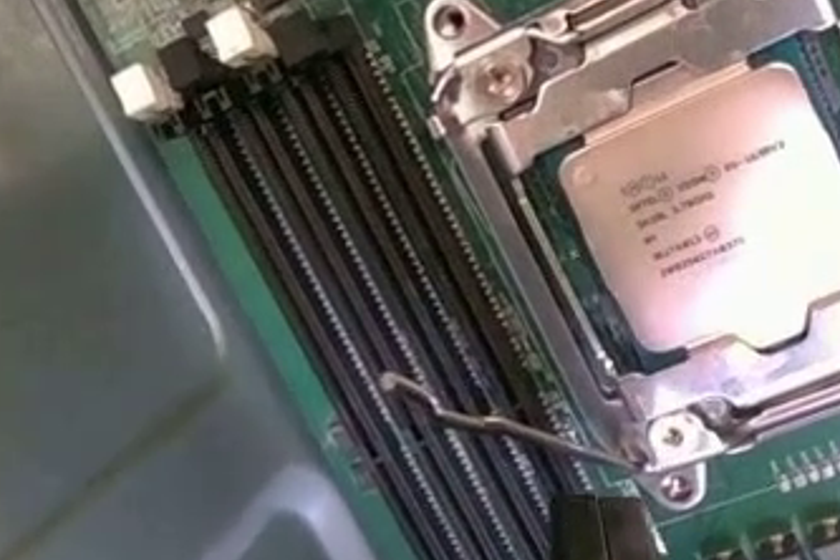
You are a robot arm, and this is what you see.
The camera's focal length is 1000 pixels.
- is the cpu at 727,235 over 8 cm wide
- nope
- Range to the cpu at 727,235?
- 16 cm
